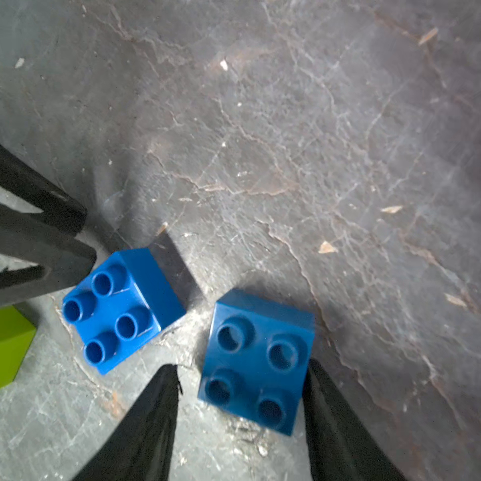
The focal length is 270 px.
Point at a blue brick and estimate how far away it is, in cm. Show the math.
Pixel: (123, 304)
Endpoints: (92, 271), (146, 343)
Apparent span = sqrt((146 - 92)**2 + (343 - 271)**2) = 90 px
Physical span ~ 3.0 cm
Depth = focal length * physical span / apparent span = 270 * 3.0 / 90 = 9.0 cm
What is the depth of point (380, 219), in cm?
9.3
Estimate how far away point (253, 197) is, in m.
0.104
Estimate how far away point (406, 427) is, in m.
0.091
